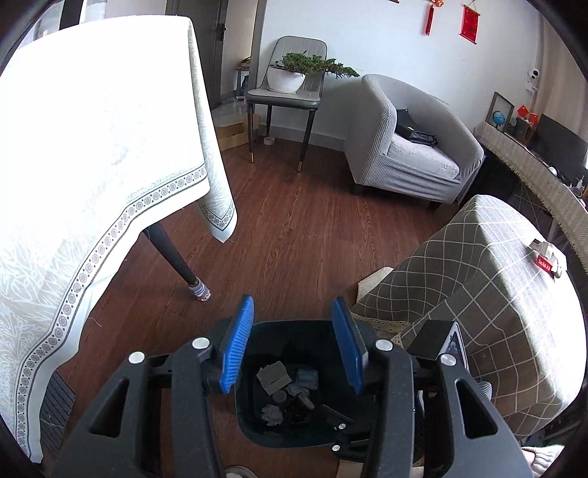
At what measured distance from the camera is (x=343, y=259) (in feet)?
2.849

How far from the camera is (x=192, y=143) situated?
274 millimetres

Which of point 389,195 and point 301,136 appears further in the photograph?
point 301,136

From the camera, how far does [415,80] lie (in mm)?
1067

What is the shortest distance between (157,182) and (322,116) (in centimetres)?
147.6

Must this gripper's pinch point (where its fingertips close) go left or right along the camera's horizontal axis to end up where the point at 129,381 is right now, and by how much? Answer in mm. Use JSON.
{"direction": "left", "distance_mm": 58}

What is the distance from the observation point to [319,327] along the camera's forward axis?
401mm

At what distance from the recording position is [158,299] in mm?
641

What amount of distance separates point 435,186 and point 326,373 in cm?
107.1

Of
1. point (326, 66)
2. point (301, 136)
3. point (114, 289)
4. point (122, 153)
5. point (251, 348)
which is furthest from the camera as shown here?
point (301, 136)

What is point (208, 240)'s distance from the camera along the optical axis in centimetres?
84.6

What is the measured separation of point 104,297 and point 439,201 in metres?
1.691

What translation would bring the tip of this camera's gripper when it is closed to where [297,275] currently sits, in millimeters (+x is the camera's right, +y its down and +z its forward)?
(20, 78, 660)

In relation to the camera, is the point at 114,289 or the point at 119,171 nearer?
the point at 119,171

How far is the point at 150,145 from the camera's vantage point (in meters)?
0.218

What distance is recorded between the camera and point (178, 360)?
68 millimetres

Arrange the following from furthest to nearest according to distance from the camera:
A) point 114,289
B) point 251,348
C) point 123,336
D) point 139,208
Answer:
point 114,289 → point 123,336 → point 251,348 → point 139,208

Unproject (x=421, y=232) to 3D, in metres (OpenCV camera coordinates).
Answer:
(0.687, -0.060, 1.063)

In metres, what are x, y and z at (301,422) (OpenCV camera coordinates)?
(0.025, 0.460, 0.448)

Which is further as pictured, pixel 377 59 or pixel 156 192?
pixel 377 59

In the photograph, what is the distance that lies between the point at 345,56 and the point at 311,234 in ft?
4.027

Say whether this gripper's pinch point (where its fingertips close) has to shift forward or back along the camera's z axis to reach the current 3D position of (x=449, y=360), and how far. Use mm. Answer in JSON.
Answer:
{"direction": "back", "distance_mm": 71}

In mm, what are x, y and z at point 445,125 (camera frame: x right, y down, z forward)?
(933, -721, 998)

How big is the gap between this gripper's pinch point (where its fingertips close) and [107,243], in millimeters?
227

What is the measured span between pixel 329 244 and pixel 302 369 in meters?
0.518

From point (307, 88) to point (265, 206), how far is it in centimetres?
85.9

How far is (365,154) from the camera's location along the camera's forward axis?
0.971 m
